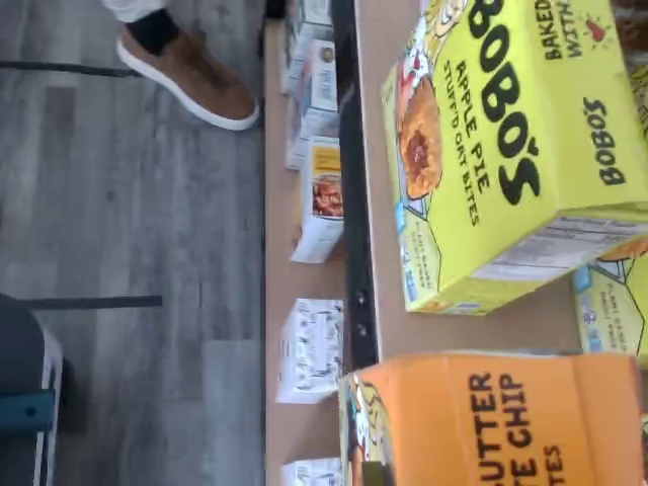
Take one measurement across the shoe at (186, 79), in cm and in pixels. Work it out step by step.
Real size ≈ 10.1 cm
Edges: (175, 95), (207, 52)
Apparent size = √((207 - 175)² + (95 - 52)²) = 54 px
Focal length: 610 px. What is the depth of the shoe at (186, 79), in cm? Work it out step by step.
Depth = focal length × real size / apparent size = 610 × 10.1 / 54 = 114.1 cm
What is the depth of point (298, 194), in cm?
100.3
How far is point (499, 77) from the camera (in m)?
0.255
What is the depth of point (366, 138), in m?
0.394
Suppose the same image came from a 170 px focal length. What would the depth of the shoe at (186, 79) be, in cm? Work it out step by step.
Depth = focal length × real size / apparent size = 170 × 10.1 / 54 = 31.8 cm
